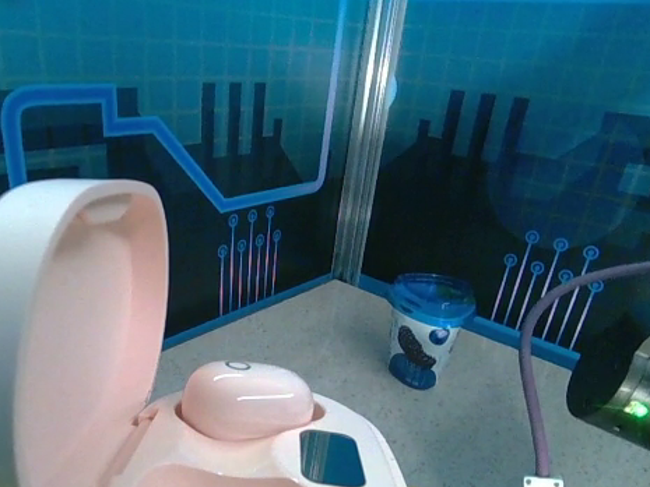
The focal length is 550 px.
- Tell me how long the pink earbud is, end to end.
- 2.1 cm
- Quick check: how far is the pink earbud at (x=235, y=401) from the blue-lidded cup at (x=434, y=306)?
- 52.9 cm
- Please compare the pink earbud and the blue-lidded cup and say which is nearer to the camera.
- The pink earbud
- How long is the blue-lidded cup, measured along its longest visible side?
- 12.8 cm
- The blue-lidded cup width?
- 7.1 cm
